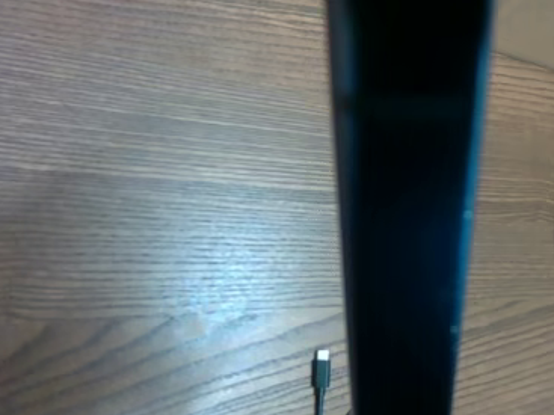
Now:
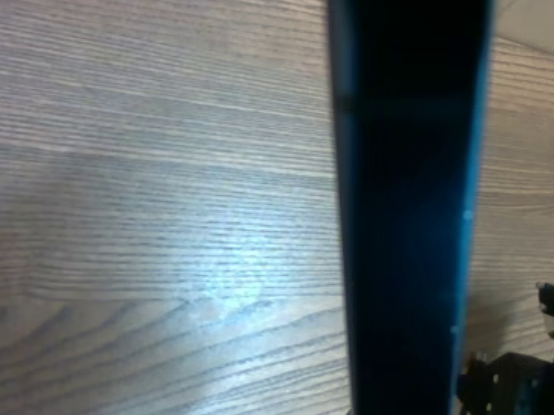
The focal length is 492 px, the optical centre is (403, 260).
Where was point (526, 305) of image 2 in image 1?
[512, 312]
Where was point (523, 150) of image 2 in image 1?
[505, 158]
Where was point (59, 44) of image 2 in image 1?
[39, 63]
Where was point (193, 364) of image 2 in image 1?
[180, 380]
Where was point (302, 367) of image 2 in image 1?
[290, 380]
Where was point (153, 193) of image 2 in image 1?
[136, 210]
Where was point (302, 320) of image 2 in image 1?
[289, 333]
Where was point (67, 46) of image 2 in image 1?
[46, 64]
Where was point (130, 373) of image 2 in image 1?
[115, 391]
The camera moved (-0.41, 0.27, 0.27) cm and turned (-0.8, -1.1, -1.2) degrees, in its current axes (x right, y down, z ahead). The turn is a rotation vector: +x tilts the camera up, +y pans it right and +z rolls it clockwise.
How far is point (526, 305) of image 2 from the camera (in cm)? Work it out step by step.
In image 1: (512, 312)
Lens distortion: small
With the camera's turn undone = (512, 312) rotated by (0.8, 1.1, 1.2) degrees = (521, 308)
Shift in x = 521 - 526 = -5 px, too small to triangulate
Estimated depth: about 47.0 cm
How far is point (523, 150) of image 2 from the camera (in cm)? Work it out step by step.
In image 1: (505, 158)
Lens distortion: small
With the camera's turn undone = (505, 158) rotated by (0.8, 1.1, 1.2) degrees = (517, 153)
Shift in x = 517 - 523 = -6 px, too small to triangulate
Estimated depth: about 48.8 cm
